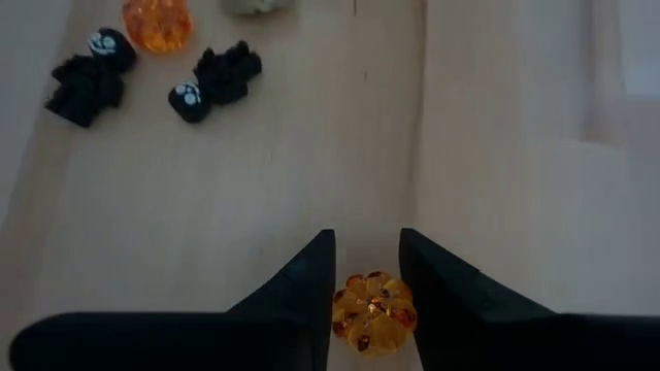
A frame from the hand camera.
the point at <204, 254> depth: 113mm.
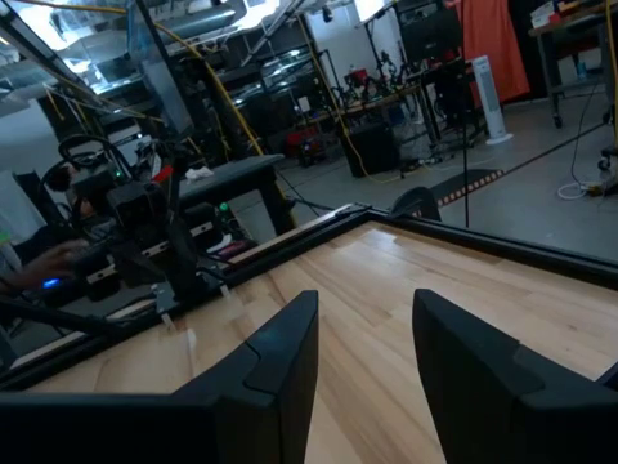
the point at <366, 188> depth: 3816mm.
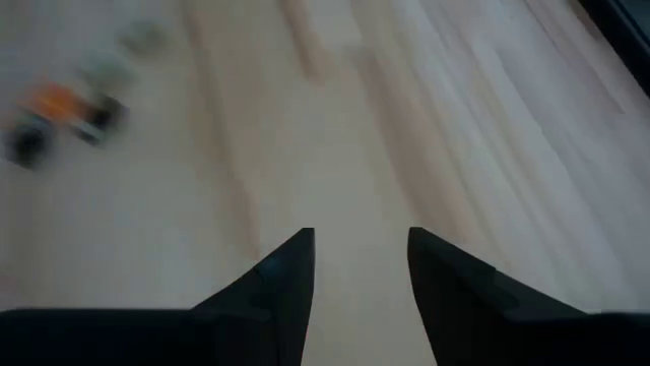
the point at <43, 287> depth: 187mm.
